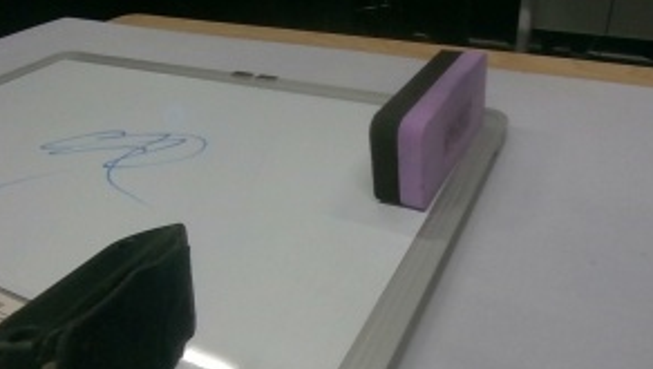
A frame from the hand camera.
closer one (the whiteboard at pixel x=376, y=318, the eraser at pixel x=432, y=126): The whiteboard
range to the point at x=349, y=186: 280 millimeters
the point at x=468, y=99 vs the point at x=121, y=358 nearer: The point at x=121, y=358
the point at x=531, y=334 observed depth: 190 millimeters
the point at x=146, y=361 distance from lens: 74 millimeters
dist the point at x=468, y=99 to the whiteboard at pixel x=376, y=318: 148 millimeters
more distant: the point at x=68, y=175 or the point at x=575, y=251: The point at x=68, y=175
